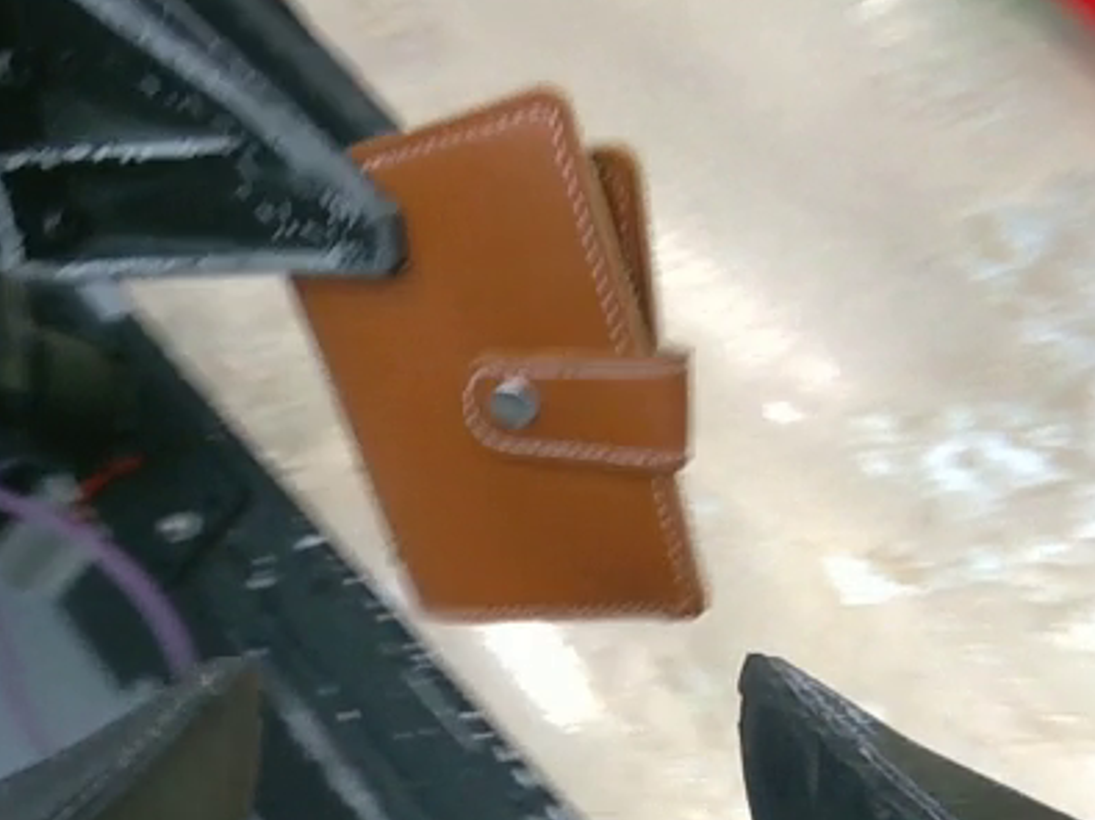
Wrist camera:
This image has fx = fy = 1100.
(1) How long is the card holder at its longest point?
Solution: 99 millimeters
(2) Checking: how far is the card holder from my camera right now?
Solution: 205 millimeters
